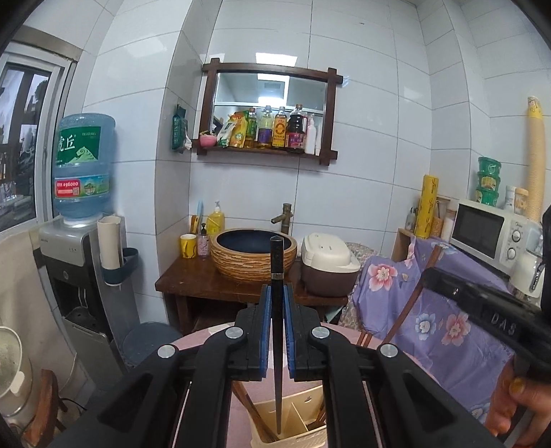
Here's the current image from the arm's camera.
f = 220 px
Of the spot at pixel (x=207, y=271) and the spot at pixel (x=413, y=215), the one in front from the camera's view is the spot at pixel (x=207, y=271).
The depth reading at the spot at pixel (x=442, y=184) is 41.5 inches.
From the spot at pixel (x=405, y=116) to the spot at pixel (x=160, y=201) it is 56.8 inches.
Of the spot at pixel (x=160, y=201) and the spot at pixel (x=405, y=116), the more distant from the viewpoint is the spot at pixel (x=405, y=116).
